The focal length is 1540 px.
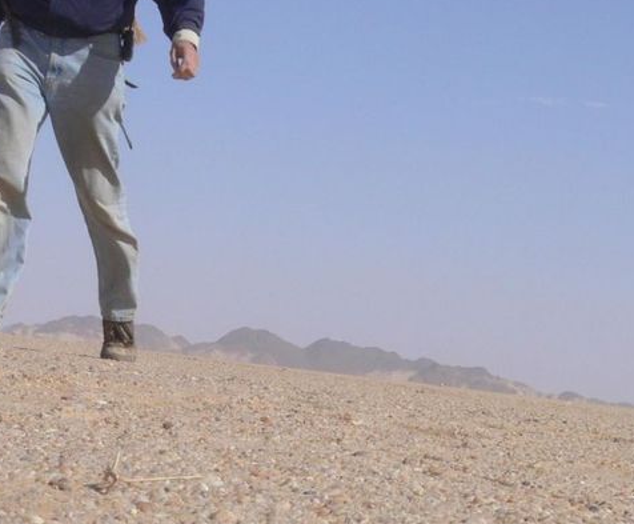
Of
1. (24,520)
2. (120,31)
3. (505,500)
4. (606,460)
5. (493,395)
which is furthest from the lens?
(493,395)

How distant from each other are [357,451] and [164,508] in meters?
1.15

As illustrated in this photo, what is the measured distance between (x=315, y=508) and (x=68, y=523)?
0.59 m

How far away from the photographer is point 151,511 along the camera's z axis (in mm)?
3017

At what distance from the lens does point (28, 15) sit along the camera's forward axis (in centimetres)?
593

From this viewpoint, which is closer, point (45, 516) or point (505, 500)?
point (45, 516)

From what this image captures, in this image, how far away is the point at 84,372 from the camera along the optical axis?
510cm

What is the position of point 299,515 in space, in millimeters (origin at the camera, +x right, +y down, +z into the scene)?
(-37, 515, 3127)

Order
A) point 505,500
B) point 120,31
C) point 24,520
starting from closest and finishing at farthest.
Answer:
1. point 24,520
2. point 505,500
3. point 120,31

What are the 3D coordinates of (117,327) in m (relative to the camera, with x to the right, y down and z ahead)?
(-0.80, 0.26, 6.22)

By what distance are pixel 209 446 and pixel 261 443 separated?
0.73ft

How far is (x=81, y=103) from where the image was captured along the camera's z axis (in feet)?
19.5

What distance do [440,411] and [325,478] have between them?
7.54ft

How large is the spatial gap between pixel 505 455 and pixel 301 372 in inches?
170

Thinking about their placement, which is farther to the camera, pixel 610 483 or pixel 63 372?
pixel 63 372

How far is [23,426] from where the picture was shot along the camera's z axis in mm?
3820

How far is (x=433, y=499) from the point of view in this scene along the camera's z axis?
351cm

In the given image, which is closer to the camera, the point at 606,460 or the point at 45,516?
the point at 45,516

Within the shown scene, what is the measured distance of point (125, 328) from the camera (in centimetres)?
623

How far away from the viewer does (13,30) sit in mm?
5967

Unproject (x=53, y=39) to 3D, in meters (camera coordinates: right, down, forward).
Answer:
(-1.01, -0.85, 5.95)

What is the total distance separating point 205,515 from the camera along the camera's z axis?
3.03 metres

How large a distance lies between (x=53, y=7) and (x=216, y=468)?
285 cm
